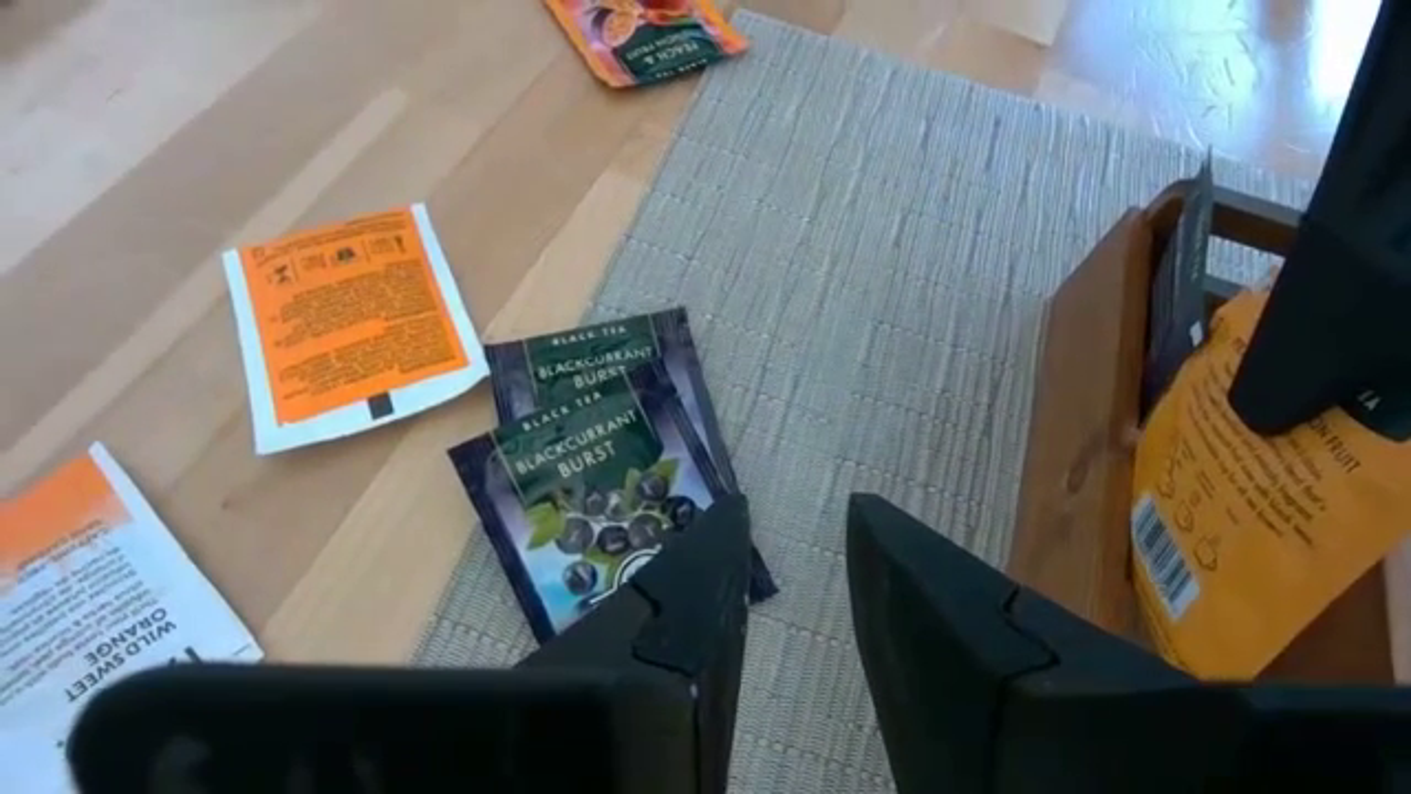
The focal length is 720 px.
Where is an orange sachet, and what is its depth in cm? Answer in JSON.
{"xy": [644, 40], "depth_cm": 30.6}
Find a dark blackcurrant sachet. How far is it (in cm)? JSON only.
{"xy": [589, 477], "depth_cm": 19.8}
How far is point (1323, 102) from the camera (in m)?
0.36
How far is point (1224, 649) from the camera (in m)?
0.15
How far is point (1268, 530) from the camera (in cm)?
14.1
